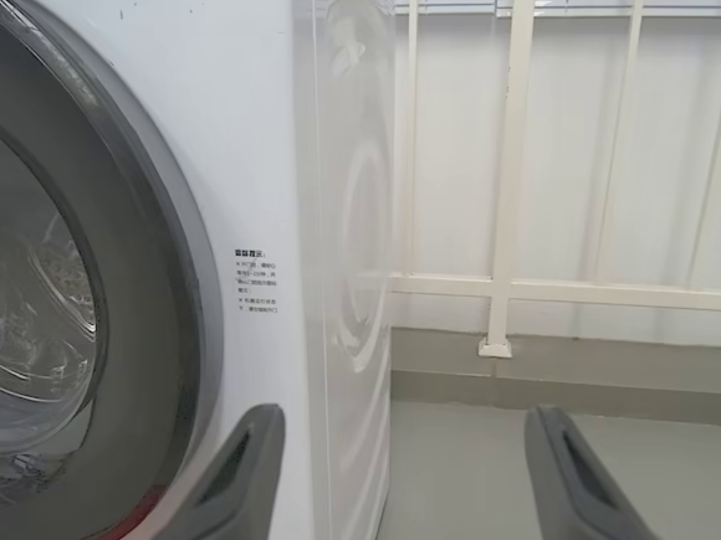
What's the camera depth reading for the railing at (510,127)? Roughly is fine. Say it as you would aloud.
one thousand one hundred forty-two millimetres
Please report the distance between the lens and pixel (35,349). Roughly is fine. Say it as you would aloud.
five hundred thirty-six millimetres
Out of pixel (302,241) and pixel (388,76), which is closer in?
pixel (302,241)
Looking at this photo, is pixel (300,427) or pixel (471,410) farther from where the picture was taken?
pixel (471,410)
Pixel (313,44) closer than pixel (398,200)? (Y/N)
Y
